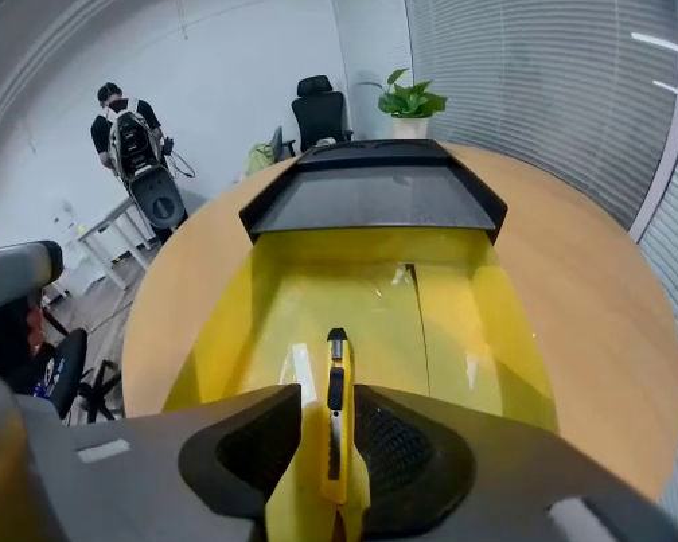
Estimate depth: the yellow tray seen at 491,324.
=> 12.3 centimeters
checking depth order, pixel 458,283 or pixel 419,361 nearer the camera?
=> pixel 419,361
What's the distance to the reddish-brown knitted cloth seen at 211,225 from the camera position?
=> not in this picture
